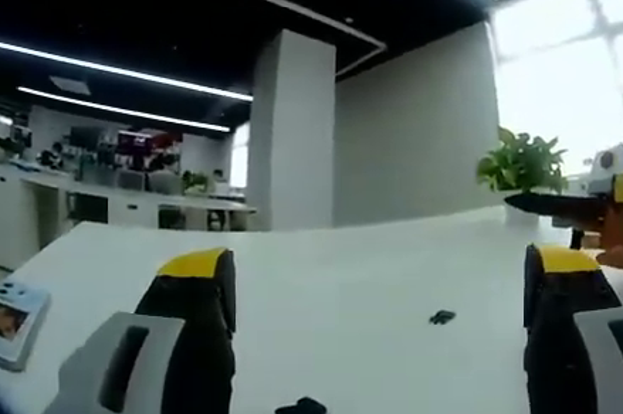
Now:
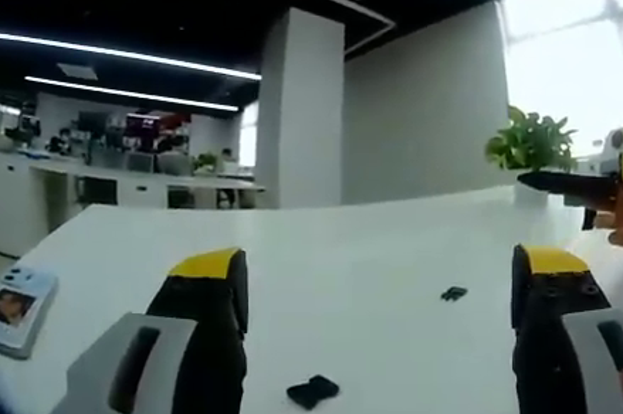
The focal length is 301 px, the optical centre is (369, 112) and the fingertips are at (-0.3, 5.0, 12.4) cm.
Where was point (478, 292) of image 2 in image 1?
[468, 314]
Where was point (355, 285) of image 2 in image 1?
[345, 307]
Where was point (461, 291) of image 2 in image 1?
[450, 314]
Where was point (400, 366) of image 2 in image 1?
[390, 386]
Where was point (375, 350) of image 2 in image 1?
[364, 371]
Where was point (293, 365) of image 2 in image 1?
[283, 386]
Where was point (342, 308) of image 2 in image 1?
[332, 329]
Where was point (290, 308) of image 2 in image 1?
[280, 328]
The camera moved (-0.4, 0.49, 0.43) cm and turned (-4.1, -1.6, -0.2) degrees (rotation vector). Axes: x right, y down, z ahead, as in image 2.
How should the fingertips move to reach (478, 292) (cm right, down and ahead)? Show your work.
In image 1: (468, 314)
Lens distortion: too large to triangulate
Depth ≈ 27.3 cm
Right of the camera ≈ 12.1 cm
Down from the camera ≈ 19.9 cm
From the fingertips = (right, down, depth) - fingertips = (12.1, 19.9, 27.3) - (-0.3, 5.0, 12.4) = (12.4, 14.9, 14.9) cm
Between the fingers? no
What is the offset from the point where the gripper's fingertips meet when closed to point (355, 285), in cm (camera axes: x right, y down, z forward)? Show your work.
In image 1: (345, 307)
Lens distortion: too large to triangulate
Depth ≈ 32.0 cm
Right of the camera ≈ -1.7 cm
Down from the camera ≈ 20.9 cm
From the fingertips = (right, down, depth) - fingertips = (-1.7, 20.9, 32.0) - (-0.3, 5.0, 12.4) = (-1.4, 15.9, 19.6) cm
Between the fingers? no
